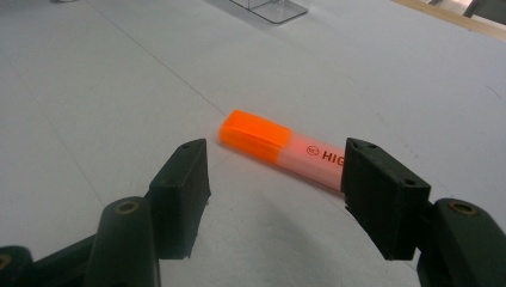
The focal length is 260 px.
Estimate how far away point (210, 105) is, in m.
0.19
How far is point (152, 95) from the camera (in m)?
0.19
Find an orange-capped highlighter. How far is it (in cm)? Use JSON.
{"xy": [264, 139], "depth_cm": 15.2}
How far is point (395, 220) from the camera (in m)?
0.07
